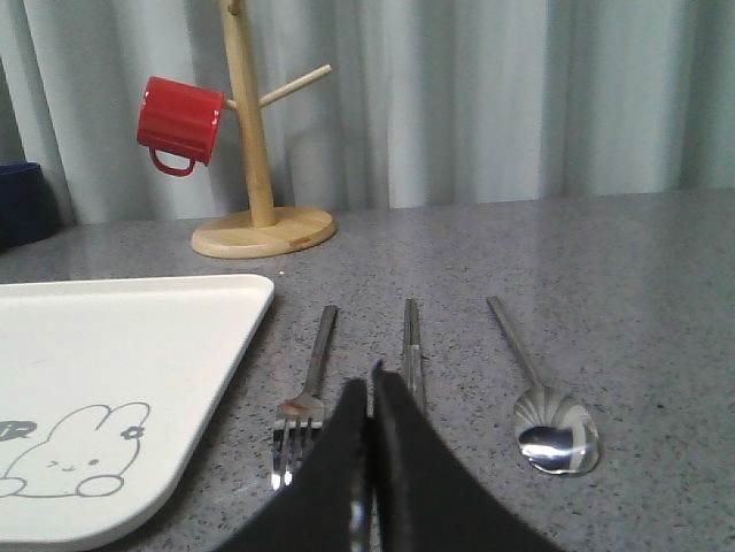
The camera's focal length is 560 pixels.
Cutting the print down the middle and keeping only the right piece, would you still have most of the spoon handle at x=494, y=301? Answer: yes
If the spoon handle at x=494, y=301 were moved across to the opposite side of the gripper, which way would it go in the image, left or right? Answer: left
If a hand at the photo's centre reaches for the tray at x=118, y=367, does it go right or left? Answer: left
Suppose a leash fixed at the camera lets a toy go as far as the fork at x=300, y=416 at most. Could the toy get to the spoon handle at x=494, y=301? Answer: no
To make the fork at x=300, y=416 as far from the camera as the spoon handle at x=494, y=301, which way would the fork at x=300, y=416 need to move, toward the camera or away from the camera? Answer: away from the camera
